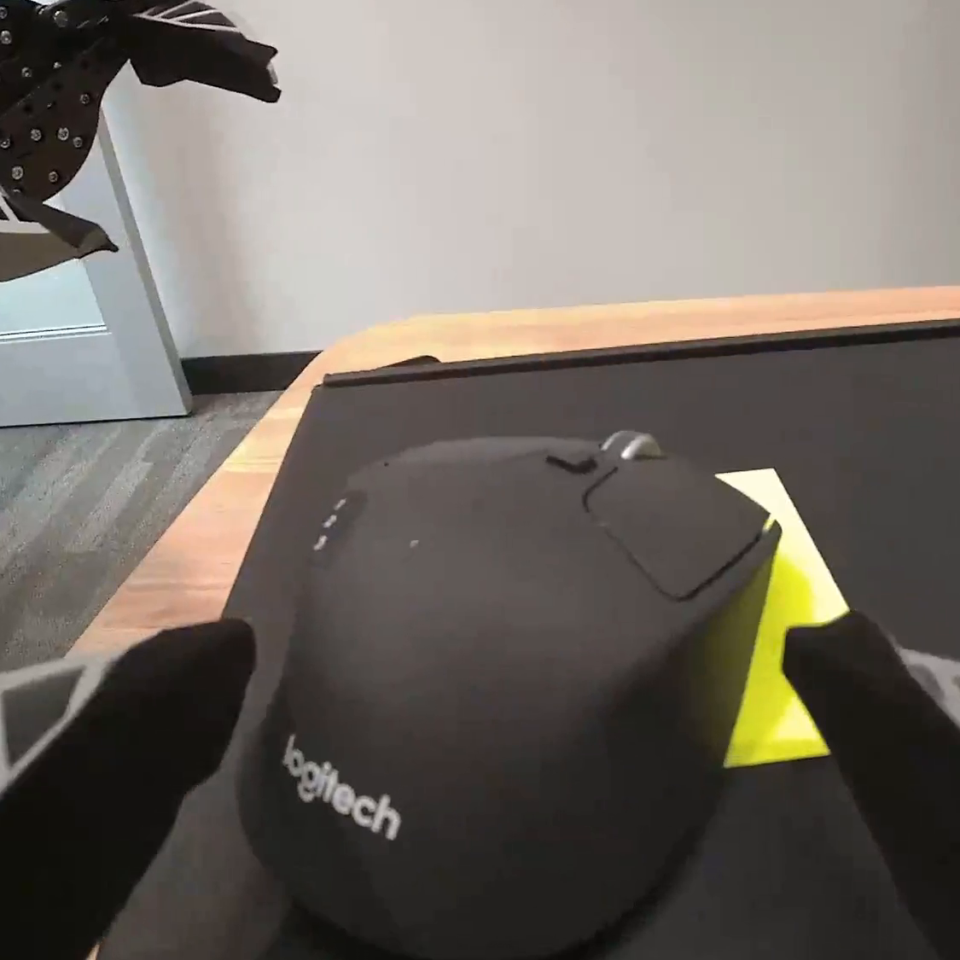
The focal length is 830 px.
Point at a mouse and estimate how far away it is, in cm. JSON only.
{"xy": [491, 739], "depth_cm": 9.7}
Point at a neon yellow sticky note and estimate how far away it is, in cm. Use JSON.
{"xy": [802, 586], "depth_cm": 15.5}
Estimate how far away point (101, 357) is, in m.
2.040
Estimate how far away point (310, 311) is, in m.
2.065
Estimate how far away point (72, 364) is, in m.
2.056
